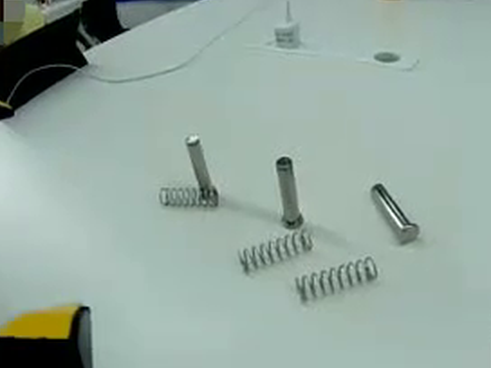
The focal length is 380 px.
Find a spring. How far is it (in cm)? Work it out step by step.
Location: (295, 244)
Edges: (240, 263), (311, 236)
Apparent span = √((311 − 240)² + (263 − 236)²) = 76 px
Real span ≈ 5.4 cm
Depth = focal length × real span / apparent span = 380 × 5.4 / 76 = 27.0 cm
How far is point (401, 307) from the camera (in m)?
0.212
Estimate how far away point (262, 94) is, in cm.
48.2
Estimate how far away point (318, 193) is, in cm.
31.3
